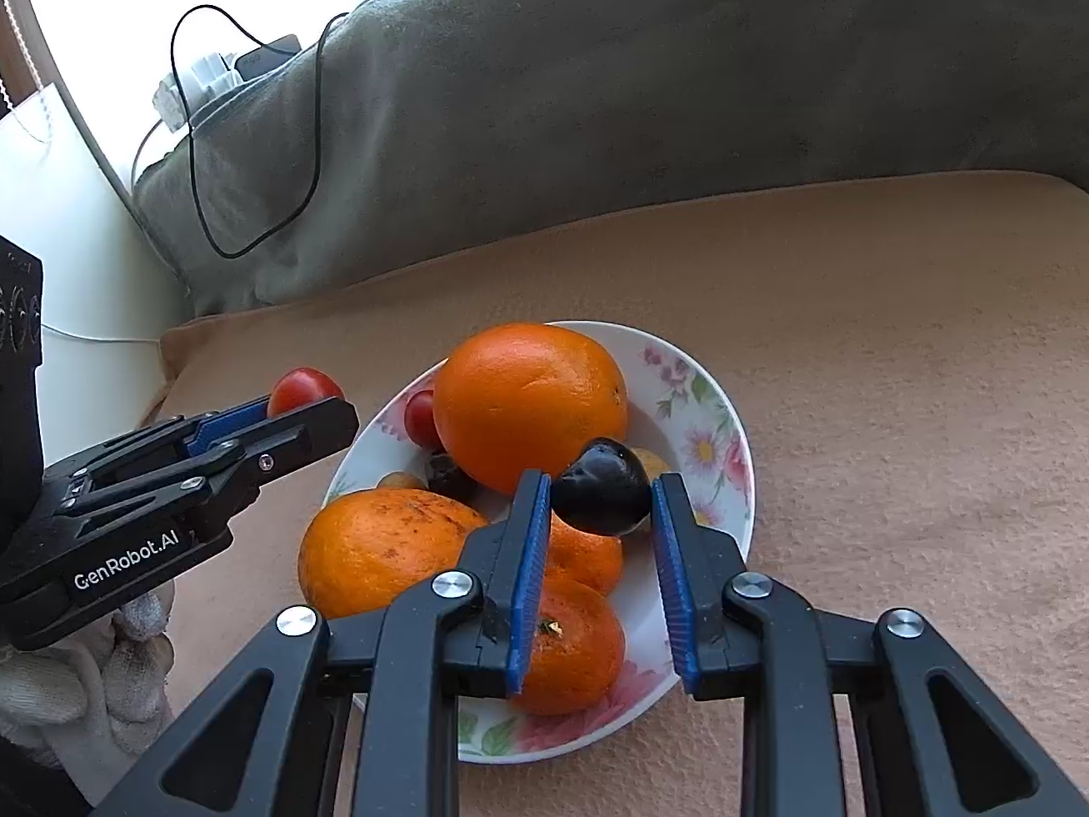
> If the camera were centred on the red fruit @ 304,387 and should pan to centre the dark plum, which pan direction would be an error, left or right? Answer in JSON.
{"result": "left"}
> Would the horizontal pixel coordinate of the centre be smaller than that of the floral plate @ 723,432? Answer in JSON.
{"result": "yes"}
> If the dark plum were moved to the other side of the red fruit @ 304,387, which way would it travel in the picture, left or right? Answer in JSON.
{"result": "left"}
